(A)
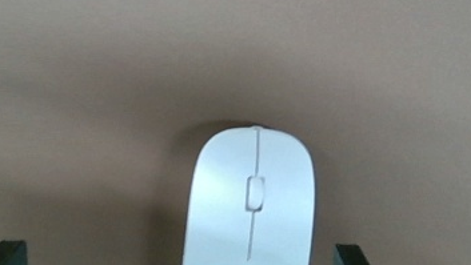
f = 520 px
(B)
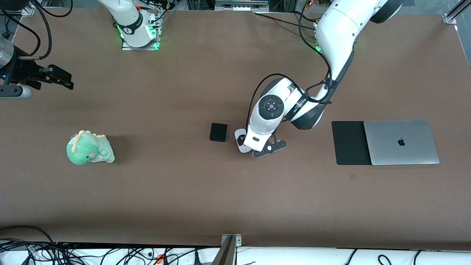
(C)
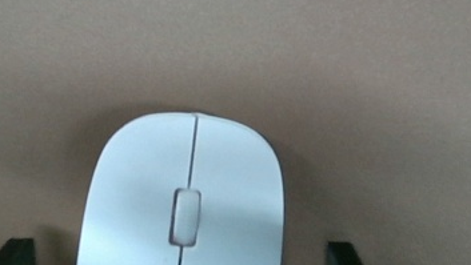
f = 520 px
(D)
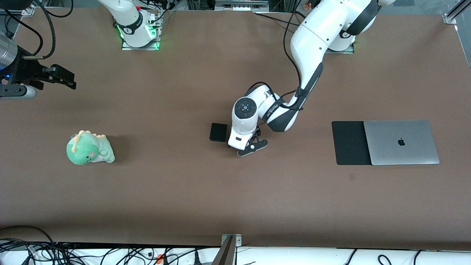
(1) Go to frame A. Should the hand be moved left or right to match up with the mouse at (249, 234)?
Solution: Right
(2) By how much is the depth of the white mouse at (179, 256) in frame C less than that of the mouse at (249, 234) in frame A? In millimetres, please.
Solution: 90 mm
